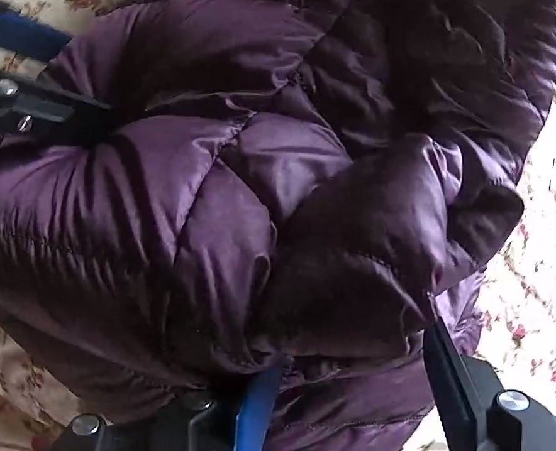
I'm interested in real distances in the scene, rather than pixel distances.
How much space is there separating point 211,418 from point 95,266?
0.046m

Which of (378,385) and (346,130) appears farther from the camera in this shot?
(378,385)

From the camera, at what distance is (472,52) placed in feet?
0.328

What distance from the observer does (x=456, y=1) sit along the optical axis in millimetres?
103

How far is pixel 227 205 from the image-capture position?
0.092 meters

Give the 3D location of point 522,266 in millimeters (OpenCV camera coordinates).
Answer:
(243, 41, 329)

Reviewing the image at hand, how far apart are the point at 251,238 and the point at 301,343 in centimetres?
2.6

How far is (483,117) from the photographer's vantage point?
0.331 feet

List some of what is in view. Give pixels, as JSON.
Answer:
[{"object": "jacket", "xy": [250, 126]}]

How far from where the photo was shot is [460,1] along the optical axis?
0.102 metres

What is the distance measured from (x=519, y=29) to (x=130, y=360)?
15.4 centimetres

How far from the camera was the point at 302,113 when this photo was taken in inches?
4.44

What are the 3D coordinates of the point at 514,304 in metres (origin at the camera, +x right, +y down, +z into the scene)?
(0.221, 0.076, 0.310)

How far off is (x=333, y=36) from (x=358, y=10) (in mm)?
16

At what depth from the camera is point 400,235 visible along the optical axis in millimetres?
77

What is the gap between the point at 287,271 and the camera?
0.282 feet

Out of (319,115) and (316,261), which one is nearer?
(316,261)
